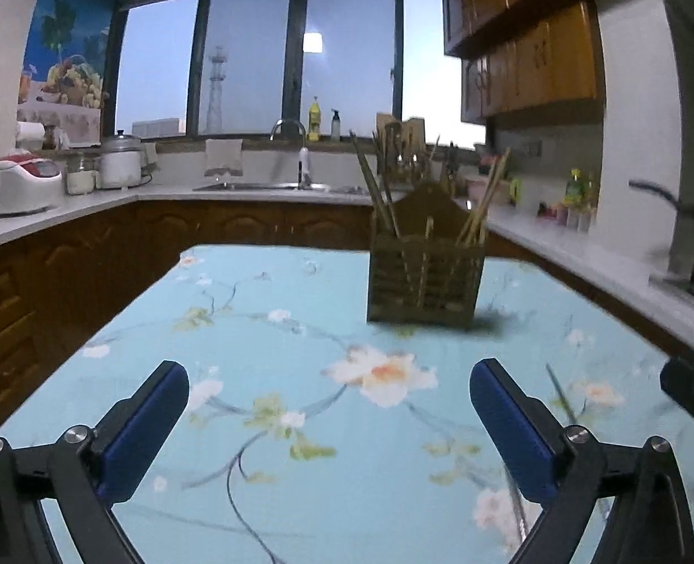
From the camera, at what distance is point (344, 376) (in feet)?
1.09

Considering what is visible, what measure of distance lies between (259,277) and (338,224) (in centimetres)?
92.1

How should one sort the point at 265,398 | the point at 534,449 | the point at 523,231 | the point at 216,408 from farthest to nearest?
1. the point at 523,231
2. the point at 265,398
3. the point at 216,408
4. the point at 534,449

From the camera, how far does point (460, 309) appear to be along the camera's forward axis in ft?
1.43

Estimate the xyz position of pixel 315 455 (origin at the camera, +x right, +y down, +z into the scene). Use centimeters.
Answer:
(-2.1, 12.7, 23.0)

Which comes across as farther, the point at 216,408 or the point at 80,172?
the point at 80,172

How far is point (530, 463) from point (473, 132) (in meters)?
2.35

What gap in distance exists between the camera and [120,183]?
5.012 feet

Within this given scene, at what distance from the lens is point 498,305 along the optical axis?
523 millimetres

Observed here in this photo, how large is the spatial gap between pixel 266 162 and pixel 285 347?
5.651 ft

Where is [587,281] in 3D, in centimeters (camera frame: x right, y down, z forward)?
(50.9, 0.7, 60.2)

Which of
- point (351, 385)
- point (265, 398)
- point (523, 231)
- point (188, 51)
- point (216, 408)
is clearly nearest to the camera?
point (216, 408)

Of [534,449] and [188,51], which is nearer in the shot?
[534,449]

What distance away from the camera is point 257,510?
0.18 m

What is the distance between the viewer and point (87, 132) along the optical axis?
161.5cm

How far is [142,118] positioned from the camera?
1849 millimetres

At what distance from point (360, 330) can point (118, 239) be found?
1312 millimetres

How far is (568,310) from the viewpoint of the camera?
507 mm

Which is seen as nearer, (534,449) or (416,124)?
(534,449)

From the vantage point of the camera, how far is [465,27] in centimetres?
139.7

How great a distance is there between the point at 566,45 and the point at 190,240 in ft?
5.75

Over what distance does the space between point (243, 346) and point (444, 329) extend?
252 mm

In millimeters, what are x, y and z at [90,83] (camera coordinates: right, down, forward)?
(-1657, -1283, 1504)
